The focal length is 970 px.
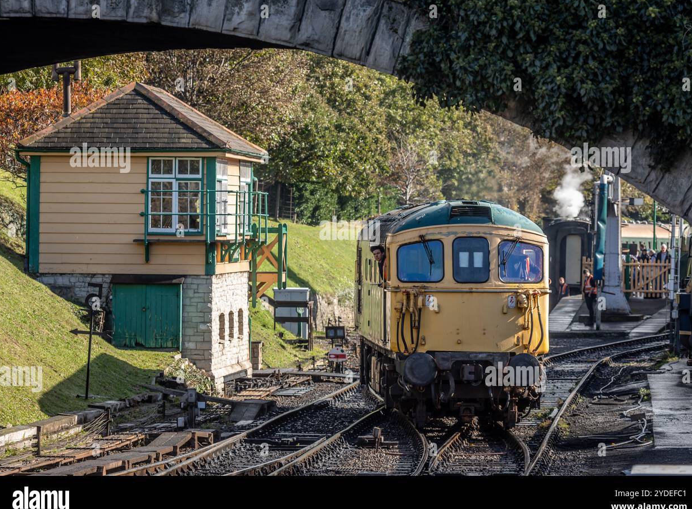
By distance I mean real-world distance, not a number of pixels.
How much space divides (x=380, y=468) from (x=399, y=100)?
41609 mm

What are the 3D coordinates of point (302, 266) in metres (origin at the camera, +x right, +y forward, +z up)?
(-1.79, 40.04, -0.48)

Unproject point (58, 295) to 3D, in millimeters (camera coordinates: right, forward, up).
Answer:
(-6906, 23242, -978)

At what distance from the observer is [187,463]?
13.2 m

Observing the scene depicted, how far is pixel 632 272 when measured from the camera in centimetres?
4011

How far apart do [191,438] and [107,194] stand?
32.1 feet

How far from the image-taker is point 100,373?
19856 millimetres

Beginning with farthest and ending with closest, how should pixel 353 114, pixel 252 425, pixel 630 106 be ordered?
pixel 353 114
pixel 252 425
pixel 630 106

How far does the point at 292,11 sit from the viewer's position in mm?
10315

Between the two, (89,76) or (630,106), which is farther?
(89,76)

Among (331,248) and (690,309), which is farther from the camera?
(331,248)

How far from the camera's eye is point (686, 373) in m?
20.0

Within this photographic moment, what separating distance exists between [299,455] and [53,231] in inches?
465

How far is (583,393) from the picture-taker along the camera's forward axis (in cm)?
2085

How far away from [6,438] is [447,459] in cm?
649

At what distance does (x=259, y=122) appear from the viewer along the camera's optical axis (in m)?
34.1

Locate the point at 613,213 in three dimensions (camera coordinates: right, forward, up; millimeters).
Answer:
(9434, 34156, 1440)

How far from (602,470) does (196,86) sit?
23498 millimetres

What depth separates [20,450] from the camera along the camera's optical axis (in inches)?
563

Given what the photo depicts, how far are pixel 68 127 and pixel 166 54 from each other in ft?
34.9

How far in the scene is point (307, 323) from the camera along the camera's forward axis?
31030 mm
